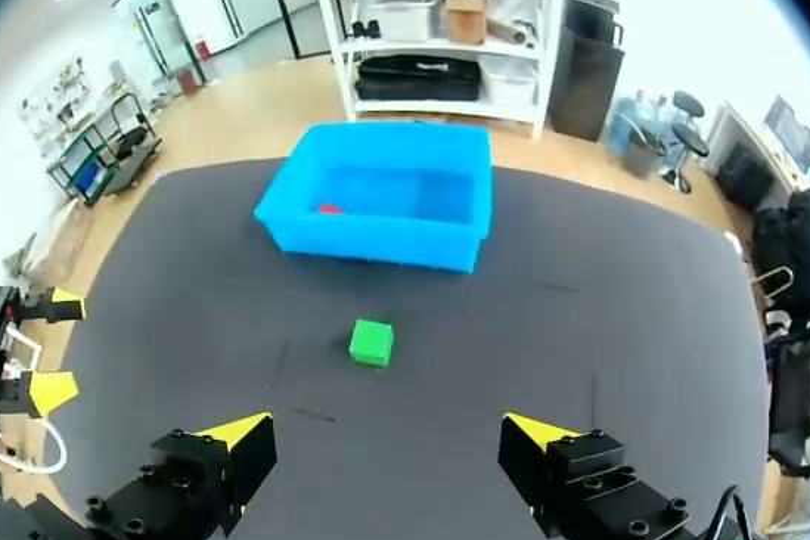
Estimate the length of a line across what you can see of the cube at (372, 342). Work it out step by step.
True size ~ 3.6 cm
Edge pixels: (351, 338), (392, 347)
Size in pixels = sqrt((392 - 351)**2 + (347 - 338)**2) = 42 px
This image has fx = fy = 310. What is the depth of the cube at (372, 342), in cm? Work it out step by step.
Depth = focal length * true size / size in pixels = 310 * 3.6 / 42 = 26.6 cm
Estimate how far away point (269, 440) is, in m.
0.094
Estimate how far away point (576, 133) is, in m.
1.473
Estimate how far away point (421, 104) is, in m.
1.489
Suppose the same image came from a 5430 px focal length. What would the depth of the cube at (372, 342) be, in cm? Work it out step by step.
Depth = focal length * true size / size in pixels = 5430 * 3.6 / 42 = 465.4 cm
